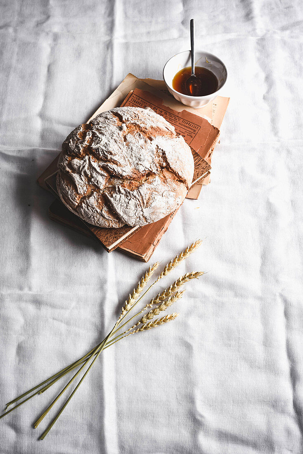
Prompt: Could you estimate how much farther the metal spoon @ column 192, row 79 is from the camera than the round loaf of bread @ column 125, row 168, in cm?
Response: Approx. 15.2 cm

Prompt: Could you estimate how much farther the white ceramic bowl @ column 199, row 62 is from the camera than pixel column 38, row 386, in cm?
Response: Approx. 11.5 cm

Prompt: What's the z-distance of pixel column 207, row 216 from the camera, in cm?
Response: Approx. 81.4 cm

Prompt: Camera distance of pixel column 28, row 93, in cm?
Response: Approx. 90.4 cm

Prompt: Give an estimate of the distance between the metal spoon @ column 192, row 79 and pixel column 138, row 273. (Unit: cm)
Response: Approx. 35.5 cm

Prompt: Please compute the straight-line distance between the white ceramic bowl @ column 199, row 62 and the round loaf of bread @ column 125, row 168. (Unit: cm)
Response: Approx. 29.0 cm

